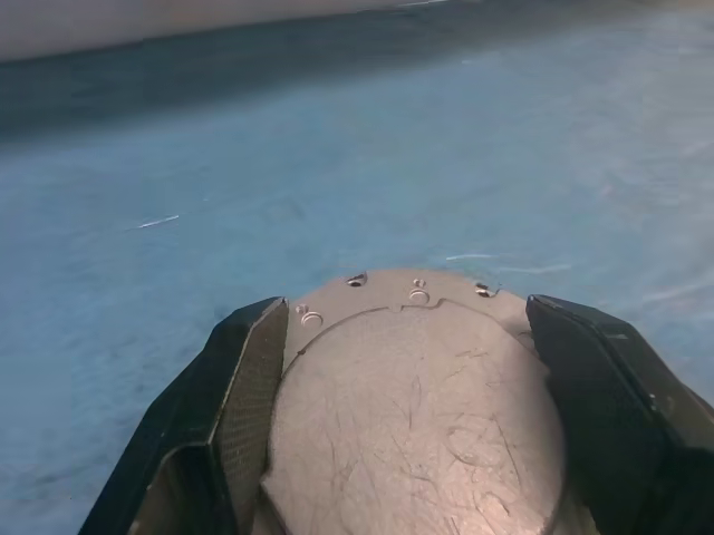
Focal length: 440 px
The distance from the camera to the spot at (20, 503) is 11.5cm.
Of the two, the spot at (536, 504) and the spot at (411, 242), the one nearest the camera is the spot at (536, 504).
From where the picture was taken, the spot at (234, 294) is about 16.9cm away.
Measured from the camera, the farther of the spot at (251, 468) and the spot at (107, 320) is the spot at (107, 320).
